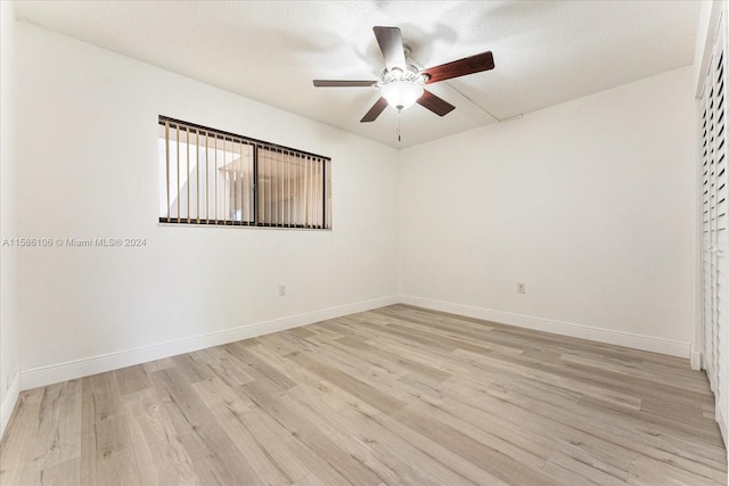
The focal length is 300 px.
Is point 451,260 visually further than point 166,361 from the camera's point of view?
Yes

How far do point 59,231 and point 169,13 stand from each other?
1701 millimetres

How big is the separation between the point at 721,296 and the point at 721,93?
1.08 meters

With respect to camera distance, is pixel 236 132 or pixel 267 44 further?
pixel 236 132

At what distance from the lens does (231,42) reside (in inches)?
87.3

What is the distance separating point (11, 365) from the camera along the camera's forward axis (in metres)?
1.78

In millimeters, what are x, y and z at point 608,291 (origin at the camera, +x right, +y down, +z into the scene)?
(2387, 478, 2885)

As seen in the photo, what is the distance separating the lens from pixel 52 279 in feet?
6.84

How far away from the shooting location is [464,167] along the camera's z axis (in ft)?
13.1

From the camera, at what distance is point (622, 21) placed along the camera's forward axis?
198cm

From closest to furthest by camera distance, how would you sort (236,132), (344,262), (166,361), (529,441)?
(529,441) < (166,361) < (236,132) < (344,262)

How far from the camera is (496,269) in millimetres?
3682

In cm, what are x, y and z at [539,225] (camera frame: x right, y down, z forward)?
(197, -19, 333)

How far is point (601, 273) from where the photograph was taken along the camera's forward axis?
2.92 metres

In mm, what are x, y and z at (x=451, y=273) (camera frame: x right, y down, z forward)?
(1216, 429, 4121)

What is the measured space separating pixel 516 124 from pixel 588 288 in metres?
1.98

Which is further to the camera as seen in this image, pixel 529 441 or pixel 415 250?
pixel 415 250

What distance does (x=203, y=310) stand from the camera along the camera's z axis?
9.08 feet

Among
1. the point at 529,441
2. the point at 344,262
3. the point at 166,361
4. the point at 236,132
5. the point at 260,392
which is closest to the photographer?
the point at 529,441

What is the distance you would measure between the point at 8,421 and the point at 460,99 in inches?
162

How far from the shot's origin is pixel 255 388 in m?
2.01

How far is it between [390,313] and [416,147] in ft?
8.33

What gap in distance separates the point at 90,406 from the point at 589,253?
4.21 meters
